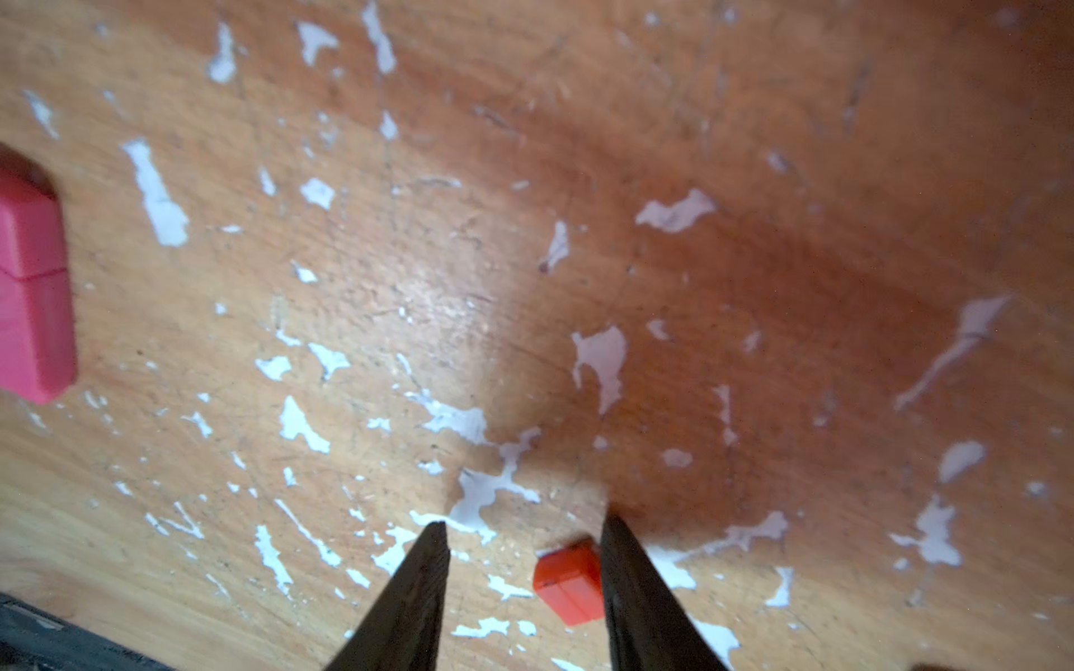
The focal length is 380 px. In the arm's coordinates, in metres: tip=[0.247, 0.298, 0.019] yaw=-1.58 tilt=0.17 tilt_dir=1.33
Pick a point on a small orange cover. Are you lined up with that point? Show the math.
Small orange cover: pixel (568, 580)
Where the gripper would land: (531, 524)
Offset right in the picture ≈ 0.010 m
Offset up in the picture ≈ -0.010 m
Picture right, in the arm's axes = (cos(yaw), sin(yaw)) = (cos(-1.58), sin(-1.58)) = (-0.009, -1.000)
Picture up, in the arm's axes = (-sin(yaw), cos(yaw)) = (1.000, -0.009)
Move = offset right × picture right + offset up × picture up = 0.010 × (-0.009, -1.000) + (-0.010) × (1.000, -0.009) = (-0.010, -0.010) m
Goal = tip + move = (0.247, 0.298) + (-0.010, -0.010) = (0.237, 0.288) m
Length of the move = √((-0.010)² + (-0.010)²) = 0.014 m
Lined up (within 0.02 m)? 0.014 < 0.02, so yes
